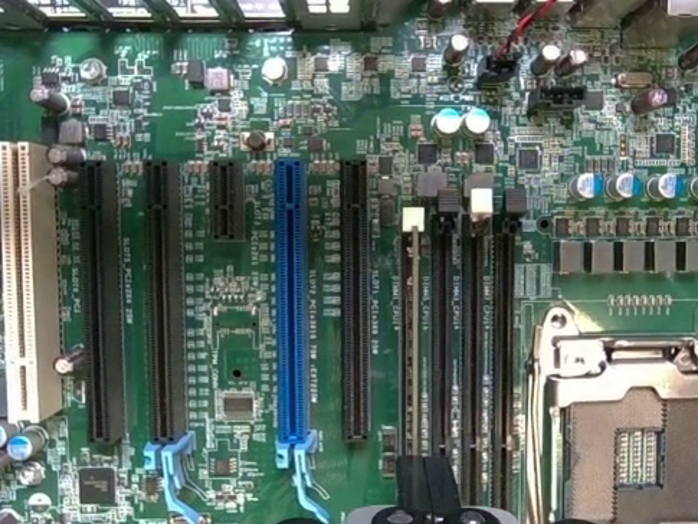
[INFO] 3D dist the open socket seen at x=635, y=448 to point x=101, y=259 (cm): 18.7
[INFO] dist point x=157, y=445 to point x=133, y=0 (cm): 14.3
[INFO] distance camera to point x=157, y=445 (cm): 18.2
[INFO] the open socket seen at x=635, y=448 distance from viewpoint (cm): 18.6
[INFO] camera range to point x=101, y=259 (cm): 18.4
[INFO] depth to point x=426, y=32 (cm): 18.4
